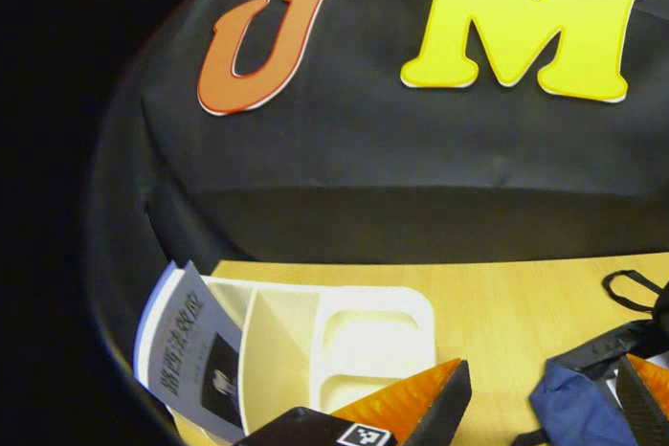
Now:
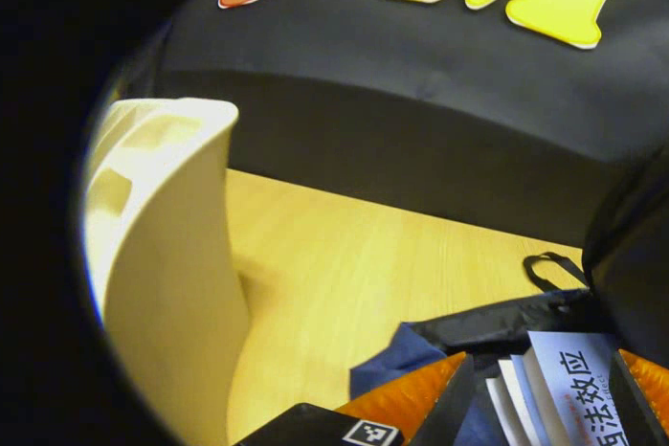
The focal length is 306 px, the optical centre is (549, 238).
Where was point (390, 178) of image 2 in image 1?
[485, 242]
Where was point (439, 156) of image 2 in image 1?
[521, 219]
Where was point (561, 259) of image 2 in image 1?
[629, 272]
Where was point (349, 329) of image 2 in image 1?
[511, 372]
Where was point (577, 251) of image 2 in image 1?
[642, 262]
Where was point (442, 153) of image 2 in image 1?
[523, 217]
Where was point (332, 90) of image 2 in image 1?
[412, 189]
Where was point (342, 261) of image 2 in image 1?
[481, 323]
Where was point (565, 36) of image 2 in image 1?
[597, 95]
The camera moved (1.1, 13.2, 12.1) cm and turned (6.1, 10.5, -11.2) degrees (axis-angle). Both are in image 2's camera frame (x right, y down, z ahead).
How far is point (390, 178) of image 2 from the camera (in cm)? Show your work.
Match in image 1: (485, 242)
Lens distortion: too large to triangulate
Estimated depth ~ 39.8 cm
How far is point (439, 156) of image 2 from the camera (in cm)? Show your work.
Match in image 1: (521, 219)
Lens distortion: too large to triangulate
Estimated depth ~ 40.0 cm
